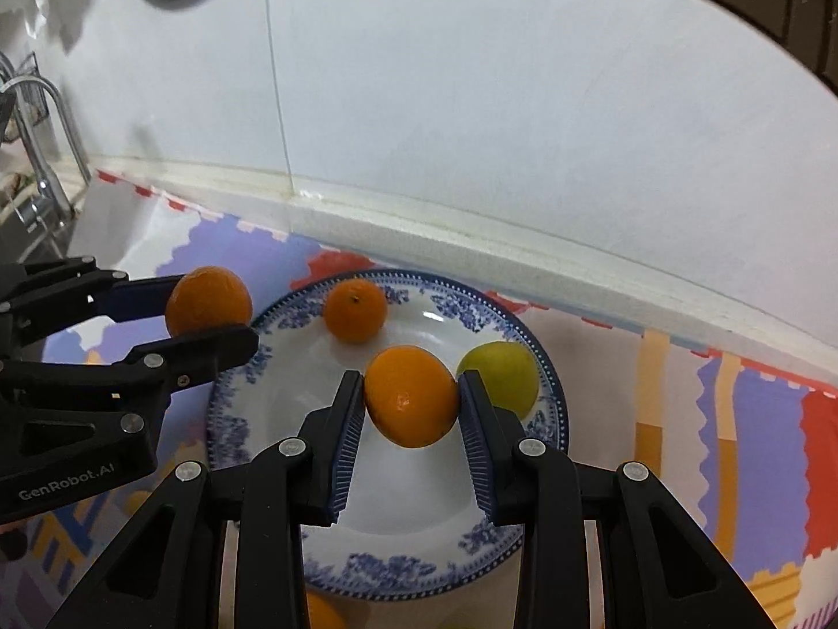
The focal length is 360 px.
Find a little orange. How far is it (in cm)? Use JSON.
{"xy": [355, 309], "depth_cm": 21.7}
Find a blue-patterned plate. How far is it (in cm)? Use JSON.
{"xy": [244, 424], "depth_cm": 18.5}
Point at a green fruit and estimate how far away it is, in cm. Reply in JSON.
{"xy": [501, 371], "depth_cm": 17.6}
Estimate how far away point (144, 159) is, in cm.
33.5
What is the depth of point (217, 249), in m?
0.297
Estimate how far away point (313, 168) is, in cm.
26.7
